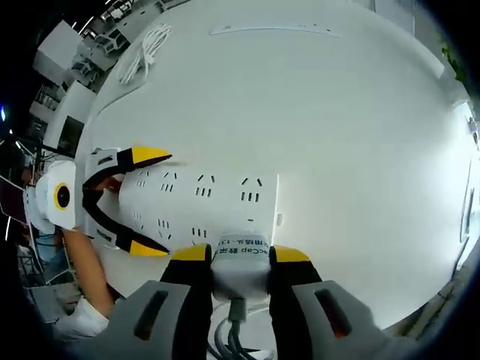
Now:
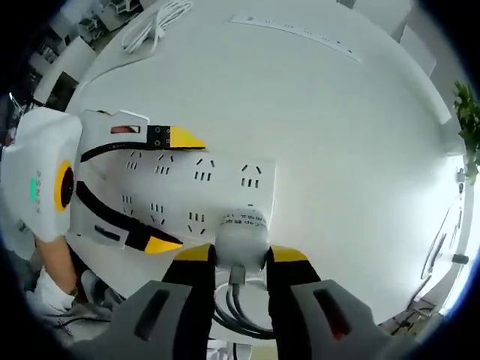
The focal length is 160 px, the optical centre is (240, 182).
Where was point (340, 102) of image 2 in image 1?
[324, 82]
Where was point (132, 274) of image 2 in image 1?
hidden
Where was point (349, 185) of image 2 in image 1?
[353, 165]
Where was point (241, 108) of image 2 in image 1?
[225, 116]
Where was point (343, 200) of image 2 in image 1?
[350, 182]
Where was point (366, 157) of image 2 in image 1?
[366, 130]
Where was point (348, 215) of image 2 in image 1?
[359, 198]
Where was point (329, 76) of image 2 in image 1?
[307, 61]
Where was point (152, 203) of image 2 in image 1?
[159, 219]
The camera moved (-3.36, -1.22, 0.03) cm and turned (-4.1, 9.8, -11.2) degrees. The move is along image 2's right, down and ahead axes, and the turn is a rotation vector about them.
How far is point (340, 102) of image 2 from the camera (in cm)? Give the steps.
Same point in image 1: (324, 82)
Lens distortion: too large to triangulate
Depth by eye ≈ 18.5 cm
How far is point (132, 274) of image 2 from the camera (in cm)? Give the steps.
Same point in image 1: hidden, so can't triangulate
Depth by eye ≈ 16.4 cm
